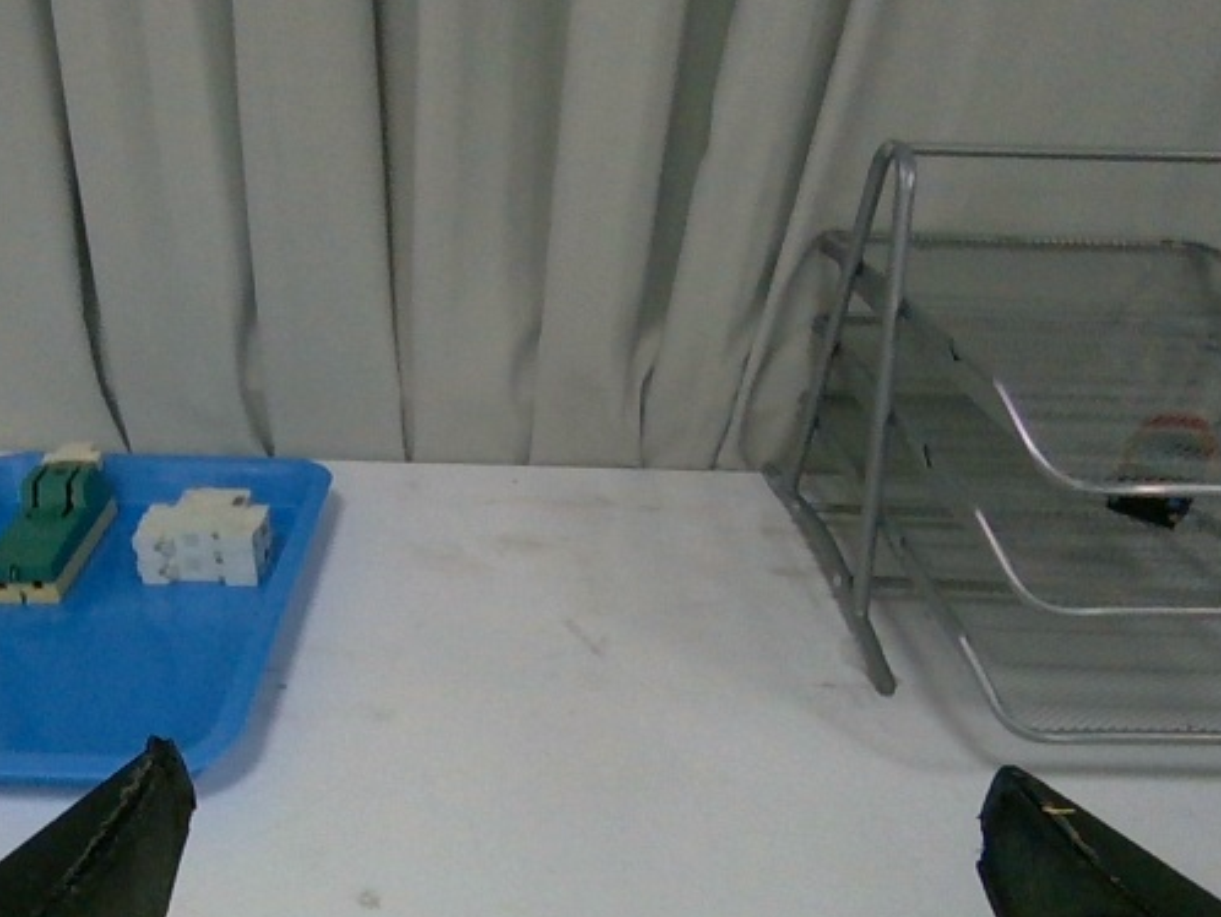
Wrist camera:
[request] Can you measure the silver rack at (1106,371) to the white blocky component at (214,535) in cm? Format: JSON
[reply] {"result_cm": 63.0}
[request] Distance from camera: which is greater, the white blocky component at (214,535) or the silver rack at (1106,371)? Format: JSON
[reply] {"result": "silver rack"}
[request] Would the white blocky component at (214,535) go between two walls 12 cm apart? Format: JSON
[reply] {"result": true}
